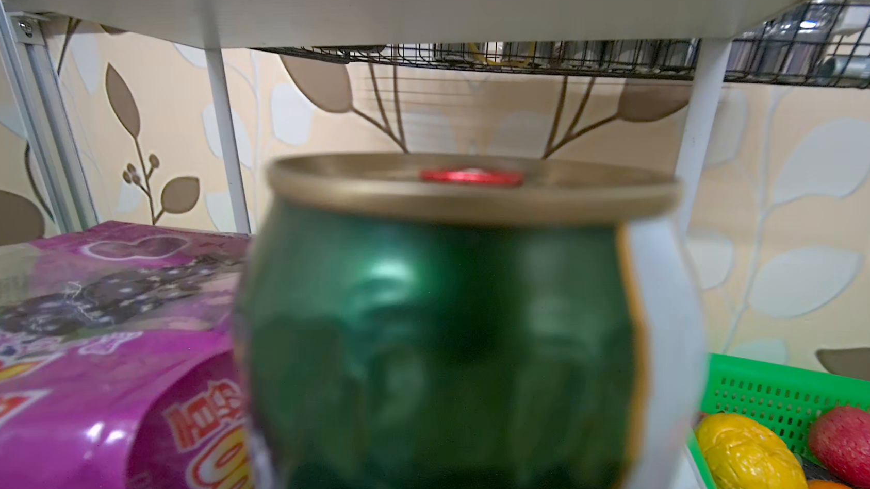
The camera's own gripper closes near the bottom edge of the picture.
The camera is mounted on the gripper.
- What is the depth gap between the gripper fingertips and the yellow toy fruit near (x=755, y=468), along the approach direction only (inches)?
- Around 3.4 in
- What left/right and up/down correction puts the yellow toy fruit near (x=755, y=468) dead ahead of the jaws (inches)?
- 8.1 in right and 5.1 in down
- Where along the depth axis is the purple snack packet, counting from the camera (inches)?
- Around 2.5 in
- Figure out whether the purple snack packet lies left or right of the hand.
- Left
